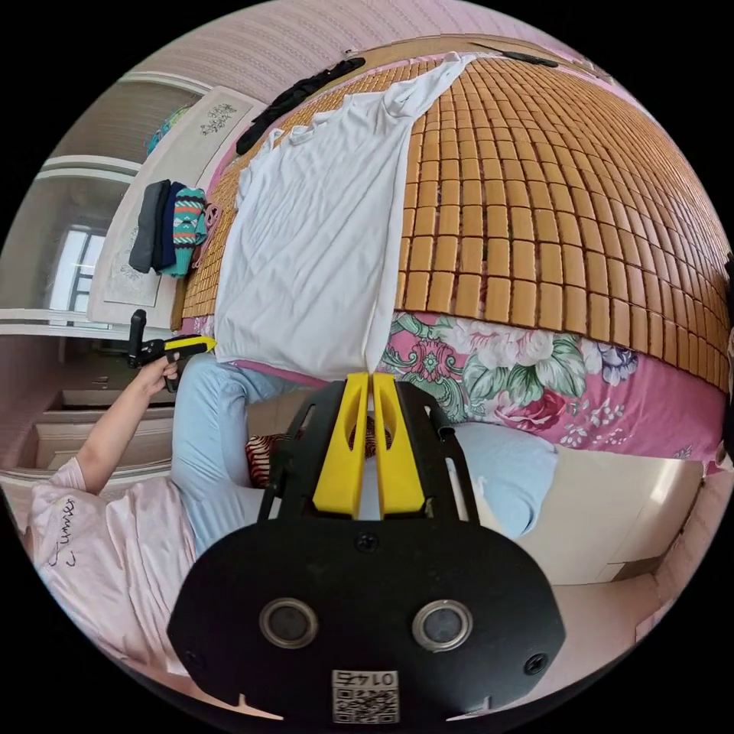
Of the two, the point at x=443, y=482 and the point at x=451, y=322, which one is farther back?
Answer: point at x=451, y=322
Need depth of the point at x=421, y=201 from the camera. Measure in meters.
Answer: 0.194
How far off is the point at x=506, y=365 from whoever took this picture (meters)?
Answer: 0.165
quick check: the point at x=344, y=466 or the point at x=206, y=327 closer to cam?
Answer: point at x=344, y=466
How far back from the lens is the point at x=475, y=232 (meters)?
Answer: 0.168
